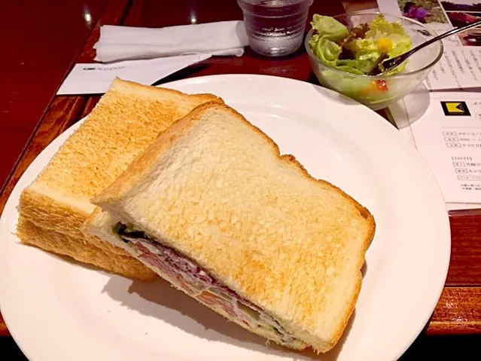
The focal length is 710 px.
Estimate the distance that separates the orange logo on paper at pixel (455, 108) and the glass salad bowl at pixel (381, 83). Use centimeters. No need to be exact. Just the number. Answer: 6
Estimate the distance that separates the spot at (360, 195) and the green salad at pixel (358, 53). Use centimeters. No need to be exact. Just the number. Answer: 12
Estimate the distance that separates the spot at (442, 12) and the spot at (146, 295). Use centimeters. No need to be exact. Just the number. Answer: 37
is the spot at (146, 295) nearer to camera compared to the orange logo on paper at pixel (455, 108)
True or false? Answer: True.
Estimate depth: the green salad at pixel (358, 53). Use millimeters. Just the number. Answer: 518
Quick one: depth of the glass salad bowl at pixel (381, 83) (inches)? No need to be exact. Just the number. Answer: 20
